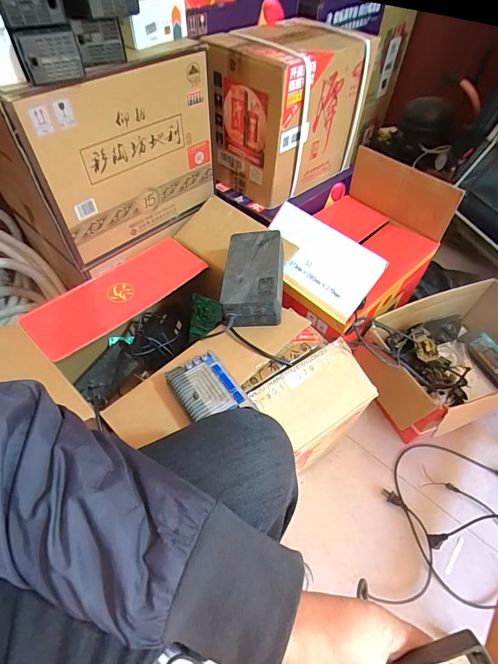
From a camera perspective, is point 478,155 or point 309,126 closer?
point 309,126

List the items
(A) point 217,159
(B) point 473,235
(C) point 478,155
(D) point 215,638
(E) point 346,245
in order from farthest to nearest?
(B) point 473,235
(C) point 478,155
(A) point 217,159
(E) point 346,245
(D) point 215,638

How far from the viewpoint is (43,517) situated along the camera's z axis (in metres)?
0.22

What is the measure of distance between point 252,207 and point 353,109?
0.33 m

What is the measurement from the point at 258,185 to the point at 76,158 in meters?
0.39

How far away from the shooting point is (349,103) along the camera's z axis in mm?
803

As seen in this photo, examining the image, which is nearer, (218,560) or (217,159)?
(218,560)

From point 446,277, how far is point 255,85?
786 millimetres

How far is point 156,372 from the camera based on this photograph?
23.86 inches

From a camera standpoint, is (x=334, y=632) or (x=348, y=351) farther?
(x=348, y=351)

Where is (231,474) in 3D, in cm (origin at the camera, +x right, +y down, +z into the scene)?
(-1.5, 11.8, 29.1)

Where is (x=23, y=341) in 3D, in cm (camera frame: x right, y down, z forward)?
(-42.8, 1.7, 66.9)

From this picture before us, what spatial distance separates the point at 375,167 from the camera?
840 mm

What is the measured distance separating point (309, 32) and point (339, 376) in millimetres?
722

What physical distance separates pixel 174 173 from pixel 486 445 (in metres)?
0.95

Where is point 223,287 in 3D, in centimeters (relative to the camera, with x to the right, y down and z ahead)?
(-4.6, -8.0, 63.8)

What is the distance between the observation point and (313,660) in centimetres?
20.3

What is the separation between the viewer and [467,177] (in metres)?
0.97

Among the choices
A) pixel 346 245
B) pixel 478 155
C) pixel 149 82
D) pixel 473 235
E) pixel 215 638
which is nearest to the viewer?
pixel 215 638

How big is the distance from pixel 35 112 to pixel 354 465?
2.876ft

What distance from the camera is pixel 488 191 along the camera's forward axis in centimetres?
95.4

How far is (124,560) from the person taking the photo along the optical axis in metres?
0.22

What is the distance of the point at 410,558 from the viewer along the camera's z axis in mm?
693
